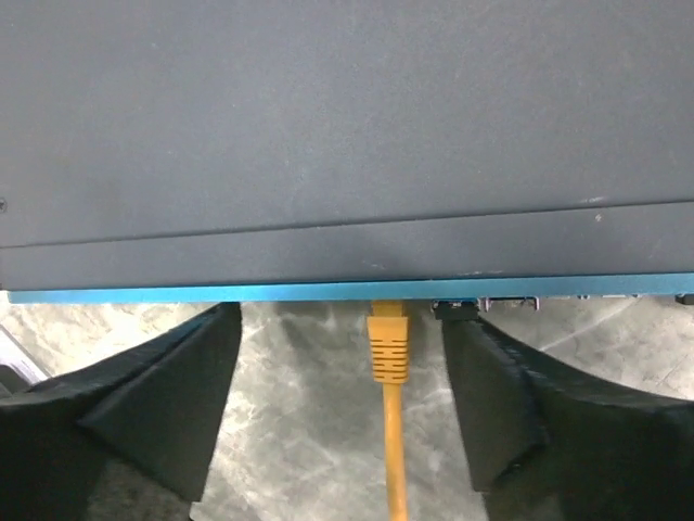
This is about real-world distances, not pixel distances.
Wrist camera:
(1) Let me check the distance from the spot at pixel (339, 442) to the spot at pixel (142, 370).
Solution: approx 0.10 m
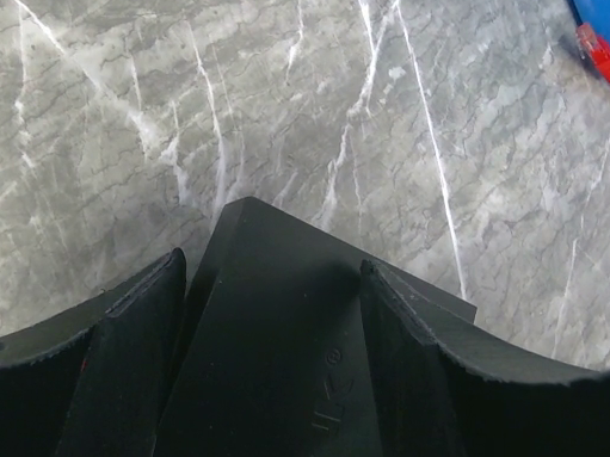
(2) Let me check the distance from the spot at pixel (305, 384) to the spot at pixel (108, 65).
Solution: approx 0.12 m
